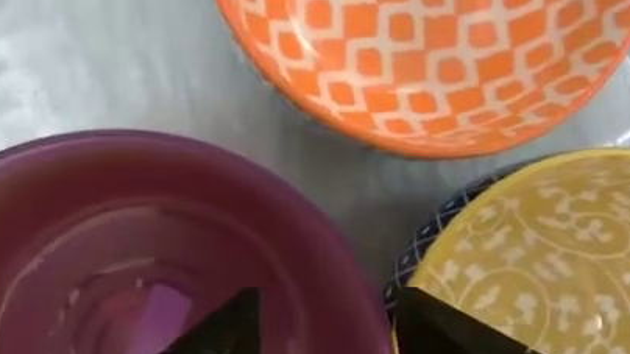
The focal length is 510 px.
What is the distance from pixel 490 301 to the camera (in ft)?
0.597

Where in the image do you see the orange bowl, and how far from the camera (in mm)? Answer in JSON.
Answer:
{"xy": [435, 30], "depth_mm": 180}

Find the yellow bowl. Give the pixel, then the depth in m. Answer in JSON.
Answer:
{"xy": [591, 297], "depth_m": 0.186}

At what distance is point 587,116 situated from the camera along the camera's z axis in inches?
8.05

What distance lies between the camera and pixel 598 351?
0.184 metres

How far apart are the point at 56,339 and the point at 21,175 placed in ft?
0.146

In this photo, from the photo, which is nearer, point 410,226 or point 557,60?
point 557,60

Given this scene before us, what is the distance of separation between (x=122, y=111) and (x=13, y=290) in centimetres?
7.4

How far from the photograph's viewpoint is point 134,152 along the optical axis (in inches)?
4.03

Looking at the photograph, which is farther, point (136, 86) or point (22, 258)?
point (136, 86)

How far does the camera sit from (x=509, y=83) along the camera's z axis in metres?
0.159

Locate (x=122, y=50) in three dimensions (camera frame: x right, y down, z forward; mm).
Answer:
(-65, -42, 169)

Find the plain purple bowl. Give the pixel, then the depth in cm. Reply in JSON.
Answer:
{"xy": [61, 281], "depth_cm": 11.7}

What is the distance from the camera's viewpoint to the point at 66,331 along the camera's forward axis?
0.385ft

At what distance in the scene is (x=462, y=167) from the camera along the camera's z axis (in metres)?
0.192

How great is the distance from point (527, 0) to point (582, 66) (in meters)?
0.034

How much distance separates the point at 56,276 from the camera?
0.380 feet

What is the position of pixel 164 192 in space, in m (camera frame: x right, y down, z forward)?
(-0.035, 0.004, 0.114)

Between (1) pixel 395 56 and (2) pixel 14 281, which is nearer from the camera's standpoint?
(2) pixel 14 281

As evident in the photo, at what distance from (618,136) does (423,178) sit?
8.3 centimetres
